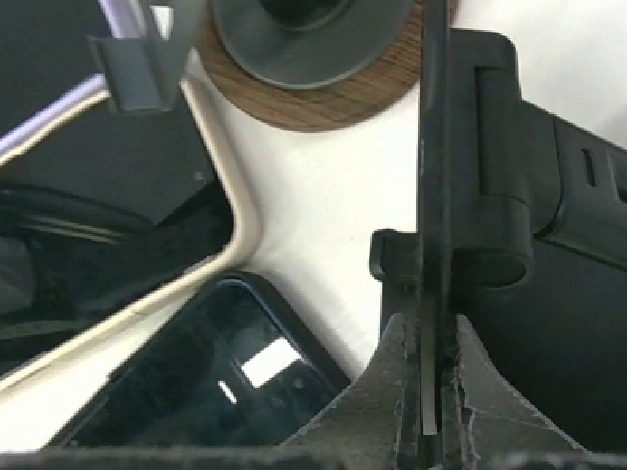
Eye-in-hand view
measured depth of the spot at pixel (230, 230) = 22.4 cm.
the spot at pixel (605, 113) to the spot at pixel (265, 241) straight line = 11.4 cm.
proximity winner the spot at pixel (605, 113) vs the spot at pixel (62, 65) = The spot at pixel (605, 113).
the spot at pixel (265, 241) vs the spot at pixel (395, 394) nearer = The spot at pixel (395, 394).
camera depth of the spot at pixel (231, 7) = 23.2 cm.
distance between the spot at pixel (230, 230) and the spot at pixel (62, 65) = 8.9 cm.
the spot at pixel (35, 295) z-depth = 25.1 cm.
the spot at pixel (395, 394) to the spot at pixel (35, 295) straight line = 18.7 cm.
